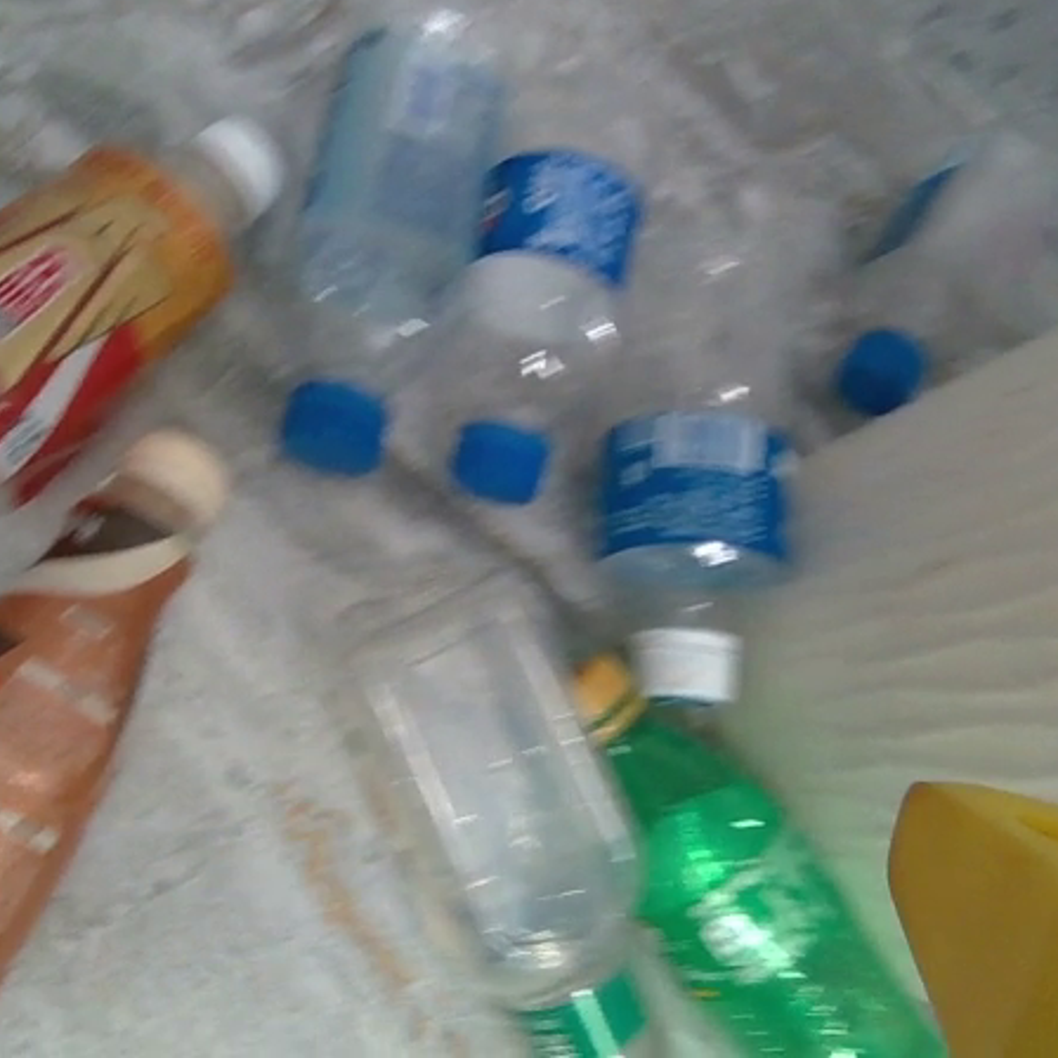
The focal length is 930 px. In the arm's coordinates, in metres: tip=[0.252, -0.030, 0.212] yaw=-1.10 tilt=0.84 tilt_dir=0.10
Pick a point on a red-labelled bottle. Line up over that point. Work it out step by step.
Red-labelled bottle: at (34, 303)
Where the gripper would land: (169, 816)
Offset right in the picture ≈ -0.051 m
Offset up in the picture ≈ 0.122 m
Picture right, in the arm's axes = (cos(yaw), sin(yaw)) = (cos(-1.10), sin(-1.10)) = (0.454, -0.891)
Picture up, in the arm's axes = (-sin(yaw), cos(yaw)) = (0.891, 0.454)
Move = offset right × picture right + offset up × picture up = -0.051 × (0.454, -0.891) + 0.122 × (0.891, 0.454) = (0.086, 0.101) m
New position = tip + move = (0.252, -0.030) + (0.086, 0.101) = (0.338, 0.071) m
Length of the move = √(0.086² + 0.101²) = 0.133 m
Lined up before the move (within 0.02 m)? 0.133 ≥ 0.02, so no
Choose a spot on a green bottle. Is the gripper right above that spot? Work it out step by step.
Green bottle: at (742, 882)
Where the gripper would land: (169, 816)
Offset right in the picture ≈ 0.149 m
Offset up in the picture ≈ -0.016 m
Picture right, in the arm's axes = (cos(yaw), sin(yaw)) = (cos(-1.10), sin(-1.10)) = (0.454, -0.891)
Picture up, in the arm's axes = (-sin(yaw), cos(yaw)) = (0.891, 0.454)
Move = offset right × picture right + offset up × picture up = 0.149 × (0.454, -0.891) + (-0.016) × (0.891, 0.454) = (0.053, -0.140) m
New position = tip + move = (0.252, -0.030) + (0.053, -0.140) = (0.305, -0.170) m
Length of the move = √(0.053² + (-0.140)²) = 0.150 m
Lined up (within 0.02 m)? 0.150 ≥ 0.02, so no
